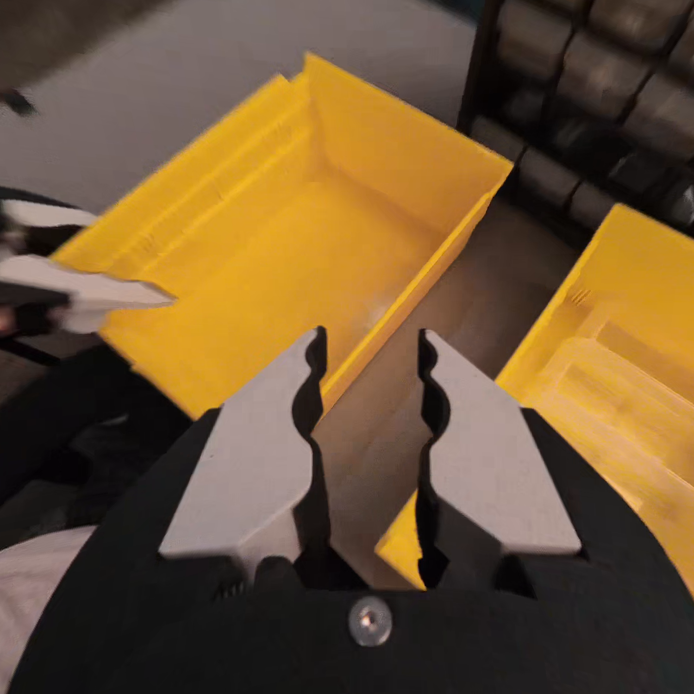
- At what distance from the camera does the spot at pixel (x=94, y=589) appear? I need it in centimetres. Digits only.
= 6
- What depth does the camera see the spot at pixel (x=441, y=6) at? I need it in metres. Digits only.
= 0.52
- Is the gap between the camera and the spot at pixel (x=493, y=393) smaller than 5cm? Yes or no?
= no
